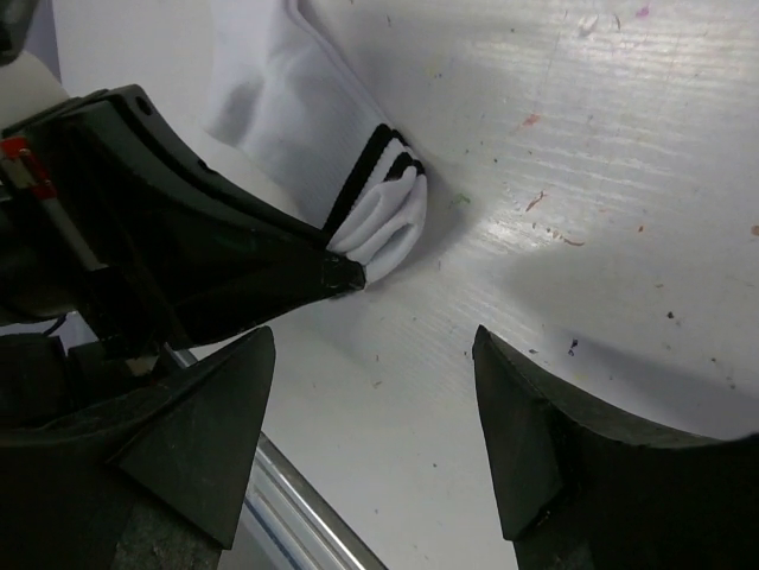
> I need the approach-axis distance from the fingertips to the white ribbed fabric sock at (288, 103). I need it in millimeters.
around 140 mm
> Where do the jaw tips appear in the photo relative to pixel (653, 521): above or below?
above
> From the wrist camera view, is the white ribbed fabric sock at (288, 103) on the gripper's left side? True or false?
true
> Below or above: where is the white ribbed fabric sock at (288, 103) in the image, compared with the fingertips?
above
